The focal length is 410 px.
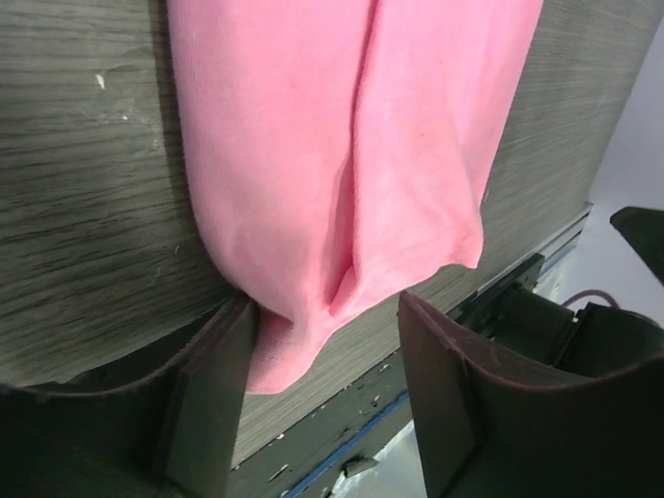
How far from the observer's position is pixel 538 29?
24.0 centimetres

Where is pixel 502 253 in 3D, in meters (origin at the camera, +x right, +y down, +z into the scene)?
(0.153, 0.002, 0.366)

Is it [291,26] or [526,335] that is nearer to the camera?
[291,26]

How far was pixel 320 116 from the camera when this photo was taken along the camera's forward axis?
137mm

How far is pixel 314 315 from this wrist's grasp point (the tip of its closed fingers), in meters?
0.019

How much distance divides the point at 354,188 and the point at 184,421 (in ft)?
0.351

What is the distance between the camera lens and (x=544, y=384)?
64mm

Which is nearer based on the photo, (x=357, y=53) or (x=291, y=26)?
(x=291, y=26)

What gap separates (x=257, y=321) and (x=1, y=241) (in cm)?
8.4

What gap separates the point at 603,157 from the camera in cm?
52.1

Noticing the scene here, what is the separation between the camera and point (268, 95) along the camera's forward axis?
118 mm

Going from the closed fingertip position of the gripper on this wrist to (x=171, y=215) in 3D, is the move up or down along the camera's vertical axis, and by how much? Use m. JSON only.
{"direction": "up", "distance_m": 0.029}

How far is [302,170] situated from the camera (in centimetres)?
13.9

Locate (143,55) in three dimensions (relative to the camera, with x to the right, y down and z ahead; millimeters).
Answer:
(-44, -46, 95)

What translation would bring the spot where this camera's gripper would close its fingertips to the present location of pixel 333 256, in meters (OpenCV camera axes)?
(0.004, -0.016, 0.019)

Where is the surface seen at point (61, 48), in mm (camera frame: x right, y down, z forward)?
(-56, -42, 83)

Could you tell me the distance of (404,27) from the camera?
0.483 feet

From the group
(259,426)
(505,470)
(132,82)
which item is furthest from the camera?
(259,426)

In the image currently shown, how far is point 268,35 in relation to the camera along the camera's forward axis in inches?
4.34

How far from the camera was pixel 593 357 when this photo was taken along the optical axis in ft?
1.067

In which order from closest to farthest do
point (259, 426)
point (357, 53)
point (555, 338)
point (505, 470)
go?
point (505, 470)
point (357, 53)
point (259, 426)
point (555, 338)

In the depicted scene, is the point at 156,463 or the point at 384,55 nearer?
the point at 156,463

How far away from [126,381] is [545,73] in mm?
307

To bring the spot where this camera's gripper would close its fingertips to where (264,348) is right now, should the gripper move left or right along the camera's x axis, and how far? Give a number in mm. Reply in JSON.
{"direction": "left", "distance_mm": 22}

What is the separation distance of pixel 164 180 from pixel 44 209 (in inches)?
1.14

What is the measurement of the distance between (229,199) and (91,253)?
3.9cm

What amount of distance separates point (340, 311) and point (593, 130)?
1.338 feet
